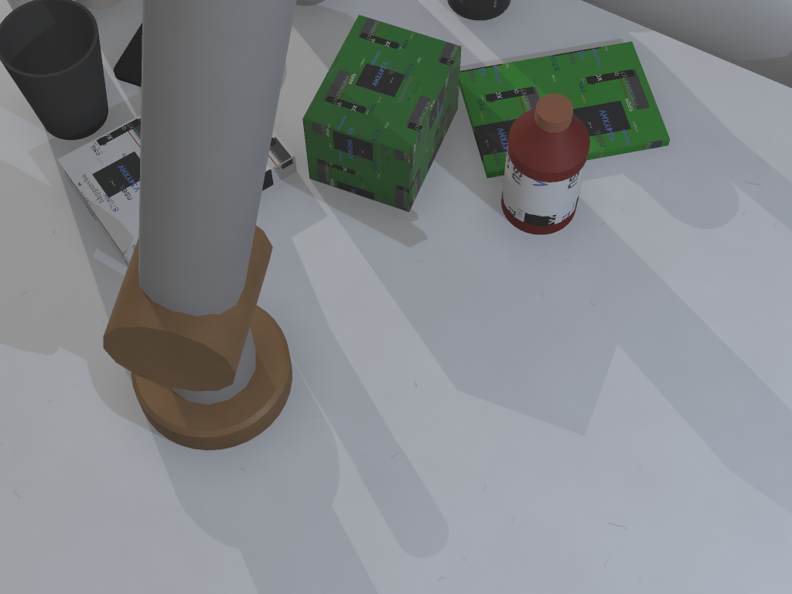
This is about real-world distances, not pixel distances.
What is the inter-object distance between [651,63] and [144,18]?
704 millimetres

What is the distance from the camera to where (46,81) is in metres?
1.09

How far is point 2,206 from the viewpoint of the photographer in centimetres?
115.2

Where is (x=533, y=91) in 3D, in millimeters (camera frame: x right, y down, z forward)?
(130, -194, 1200)

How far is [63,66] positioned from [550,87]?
459 mm

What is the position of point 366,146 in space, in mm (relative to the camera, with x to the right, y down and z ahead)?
(-25, -128, 1082)

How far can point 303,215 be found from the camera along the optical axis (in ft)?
3.76

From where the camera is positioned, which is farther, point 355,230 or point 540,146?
point 355,230

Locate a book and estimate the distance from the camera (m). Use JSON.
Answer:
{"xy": [579, 76], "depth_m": 1.208}

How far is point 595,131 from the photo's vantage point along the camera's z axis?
1177 mm

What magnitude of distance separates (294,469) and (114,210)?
0.947 feet

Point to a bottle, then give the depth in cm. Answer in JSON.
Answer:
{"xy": [544, 166], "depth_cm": 104.7}

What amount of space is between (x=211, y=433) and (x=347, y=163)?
272 mm

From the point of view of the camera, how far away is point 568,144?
1043 mm

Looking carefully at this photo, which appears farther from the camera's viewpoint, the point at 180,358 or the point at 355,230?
the point at 355,230

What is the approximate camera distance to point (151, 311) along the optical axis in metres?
0.88

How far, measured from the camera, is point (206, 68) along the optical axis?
63.0cm

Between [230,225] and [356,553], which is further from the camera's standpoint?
[356,553]

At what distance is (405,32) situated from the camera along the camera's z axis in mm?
1128
